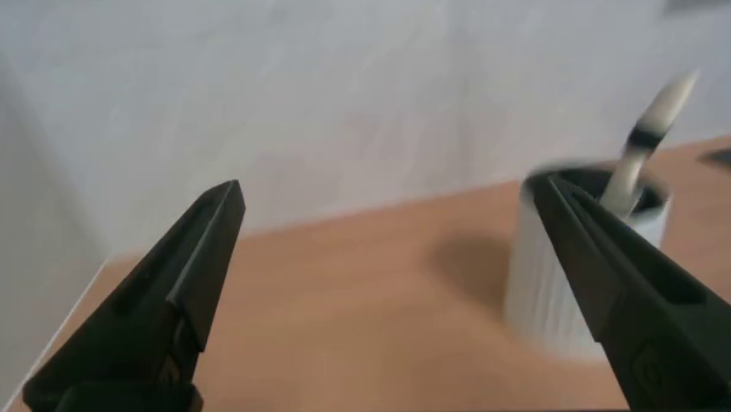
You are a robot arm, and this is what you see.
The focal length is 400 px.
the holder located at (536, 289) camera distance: 48.5 cm
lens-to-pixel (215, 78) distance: 71.9 cm
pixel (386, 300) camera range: 60.0 cm
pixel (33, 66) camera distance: 65.8 cm
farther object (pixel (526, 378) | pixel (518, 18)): Pixel (518, 18)
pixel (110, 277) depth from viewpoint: 74.2 cm
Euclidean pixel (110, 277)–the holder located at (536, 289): 74.0 cm
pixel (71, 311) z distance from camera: 68.1 cm
